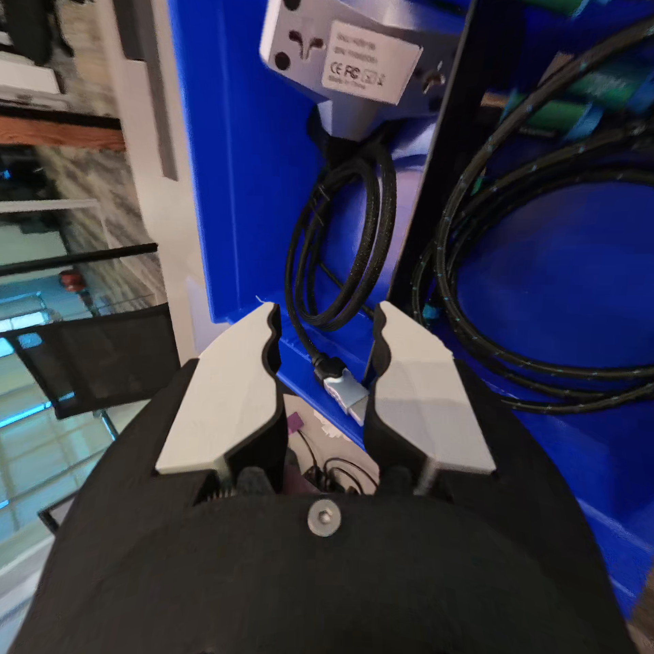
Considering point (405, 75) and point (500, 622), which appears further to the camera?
point (405, 75)

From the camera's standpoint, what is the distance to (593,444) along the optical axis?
163 millimetres

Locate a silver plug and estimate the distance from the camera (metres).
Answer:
(345, 391), 0.171 metres

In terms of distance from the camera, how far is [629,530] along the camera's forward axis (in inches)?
4.98

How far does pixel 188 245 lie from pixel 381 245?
0.426 m

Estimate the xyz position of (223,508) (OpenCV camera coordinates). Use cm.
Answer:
(-1.9, 3.3, 5.0)

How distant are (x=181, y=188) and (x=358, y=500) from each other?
0.478m

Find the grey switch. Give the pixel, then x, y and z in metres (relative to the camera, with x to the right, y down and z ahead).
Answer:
(339, 60), at (0.006, -0.124, 0.127)

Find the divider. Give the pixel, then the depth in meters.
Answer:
(442, 159), 0.115 meters

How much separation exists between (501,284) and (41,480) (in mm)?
6301

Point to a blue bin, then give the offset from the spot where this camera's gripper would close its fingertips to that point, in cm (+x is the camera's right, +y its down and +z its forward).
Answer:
(247, 177), offset (-5.7, -9.8, 5.5)

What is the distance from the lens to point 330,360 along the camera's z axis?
0.186 m

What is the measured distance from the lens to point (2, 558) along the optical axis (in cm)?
318.7

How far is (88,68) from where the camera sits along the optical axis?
82.81 inches

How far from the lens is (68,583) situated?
0.147 feet

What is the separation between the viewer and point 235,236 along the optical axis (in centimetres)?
21.3

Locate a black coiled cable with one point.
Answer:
(339, 244)

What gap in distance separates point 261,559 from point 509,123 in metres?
0.140

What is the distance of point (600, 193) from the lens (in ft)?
0.423

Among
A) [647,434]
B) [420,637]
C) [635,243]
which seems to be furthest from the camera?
[647,434]

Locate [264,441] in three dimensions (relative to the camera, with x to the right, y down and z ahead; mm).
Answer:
(-16, 28, 68)

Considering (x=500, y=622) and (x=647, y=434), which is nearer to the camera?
(x=500, y=622)
